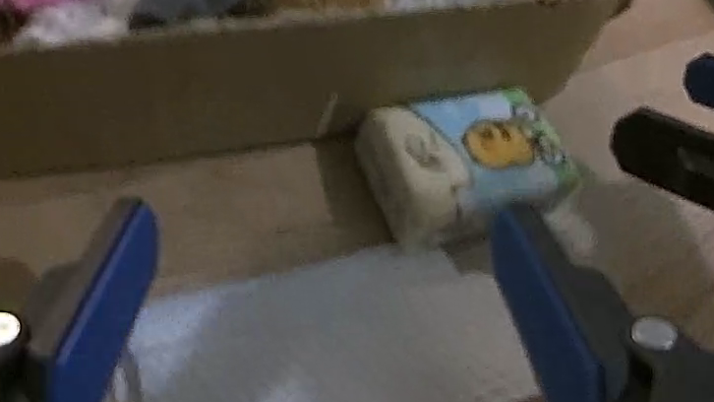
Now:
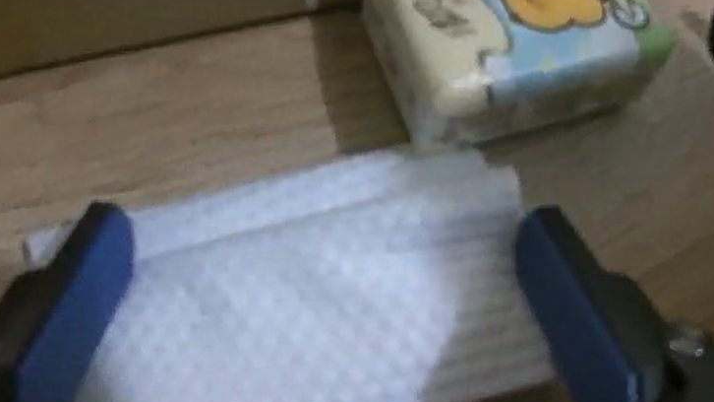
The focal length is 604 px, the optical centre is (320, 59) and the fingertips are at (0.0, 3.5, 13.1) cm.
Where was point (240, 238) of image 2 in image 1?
[267, 309]
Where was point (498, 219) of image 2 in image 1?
[463, 298]
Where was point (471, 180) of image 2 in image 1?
[440, 270]
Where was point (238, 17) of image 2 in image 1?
[261, 140]
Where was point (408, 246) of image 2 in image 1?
[396, 316]
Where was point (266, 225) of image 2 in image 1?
[287, 299]
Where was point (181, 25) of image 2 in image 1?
[218, 143]
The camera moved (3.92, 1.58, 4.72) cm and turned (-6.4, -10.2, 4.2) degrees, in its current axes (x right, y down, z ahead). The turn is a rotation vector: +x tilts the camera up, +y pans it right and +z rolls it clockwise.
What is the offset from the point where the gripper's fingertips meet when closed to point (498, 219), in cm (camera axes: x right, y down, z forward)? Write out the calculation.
Match in image 1: (463, 298)
Lens distortion: too large to triangulate
Estimated depth: about 11.7 cm
Right of the camera: about 3.6 cm
Down from the camera: about 3.3 cm
From the fingertips = (right, down, depth) - fingertips = (3.6, 3.3, 11.7) - (0.0, 3.5, 13.1) = (3.6, -0.2, -1.4) cm
Is that point where the fingertips would close? maybe
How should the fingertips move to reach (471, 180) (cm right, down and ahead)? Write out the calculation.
Match in image 1: (440, 270)
Lens distortion: small
With the camera's turn undone = (440, 270) rotated by (6.4, 10.2, -4.2) degrees = (565, 193)
Disparity in x = 565 - 471 = 94 px
Pixels from centre = 565 - 320 = 245 px
Depth = (focal length * move right - pixels from centre * move ahead) / disparity = (604 * 3.92 - 245 * 4.72) / 94 = (2367.68 - 1156.4) / 94 = 1211.28 / 94 = 12.9 cm
Right of the camera: about 3.4 cm
Down from the camera: about 2.7 cm
From the fingertips = (right, down, depth) - fingertips = (3.4, 2.7, 12.9) - (0.0, 3.5, 13.1) = (3.4, -0.8, -0.2) cm
Is that point where the fingertips would close? maybe
